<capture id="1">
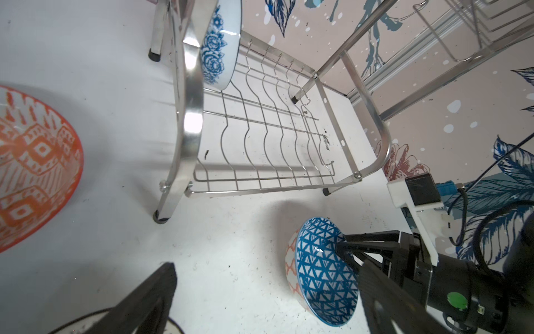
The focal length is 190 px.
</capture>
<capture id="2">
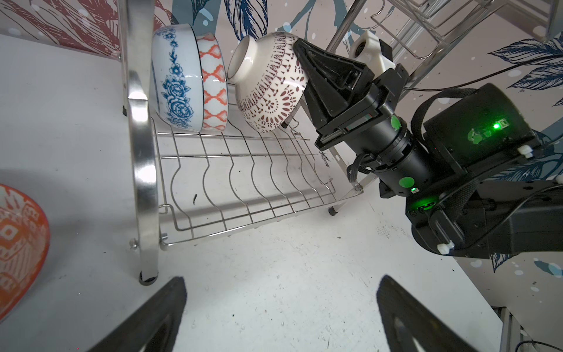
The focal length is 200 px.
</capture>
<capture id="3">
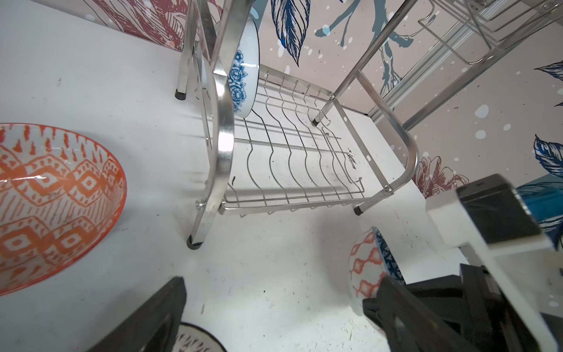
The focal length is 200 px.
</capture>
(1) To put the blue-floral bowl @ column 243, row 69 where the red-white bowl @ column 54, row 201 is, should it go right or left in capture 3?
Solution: left
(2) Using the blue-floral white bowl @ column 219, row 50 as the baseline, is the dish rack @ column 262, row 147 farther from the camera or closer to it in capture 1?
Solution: farther
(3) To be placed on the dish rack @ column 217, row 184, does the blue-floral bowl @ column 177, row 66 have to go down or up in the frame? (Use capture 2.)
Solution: down
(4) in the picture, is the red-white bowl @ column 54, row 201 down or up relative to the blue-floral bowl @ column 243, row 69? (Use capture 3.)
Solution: down
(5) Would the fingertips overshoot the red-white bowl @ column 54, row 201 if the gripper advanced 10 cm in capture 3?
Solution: yes
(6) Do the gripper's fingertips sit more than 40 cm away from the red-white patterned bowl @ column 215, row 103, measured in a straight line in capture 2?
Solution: no
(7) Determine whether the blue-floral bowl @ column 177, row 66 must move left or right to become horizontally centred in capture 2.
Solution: right
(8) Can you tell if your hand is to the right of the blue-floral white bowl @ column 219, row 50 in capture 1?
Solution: yes
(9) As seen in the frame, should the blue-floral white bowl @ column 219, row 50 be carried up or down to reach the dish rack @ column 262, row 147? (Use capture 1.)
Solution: down
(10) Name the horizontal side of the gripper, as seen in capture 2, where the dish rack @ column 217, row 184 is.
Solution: left
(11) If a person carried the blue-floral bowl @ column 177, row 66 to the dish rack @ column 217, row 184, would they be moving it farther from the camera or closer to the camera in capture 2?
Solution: farther
